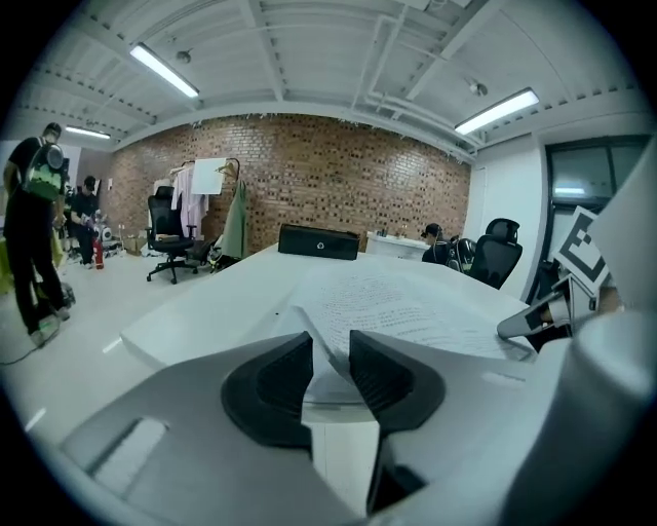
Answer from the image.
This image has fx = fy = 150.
1. which is nearer, point (342, 128) or point (214, 306)
Point (214, 306)
2. which is nearer, point (292, 183) or point (207, 331)
Point (207, 331)
3. which is nearer, point (406, 129) or point (454, 183)
Point (406, 129)
4. What's the straight distance from point (292, 183) over to point (406, 129) in feet?
6.2 feet
5. How far does point (437, 157) lie from the point of view of this shot in feet?
6.4 feet
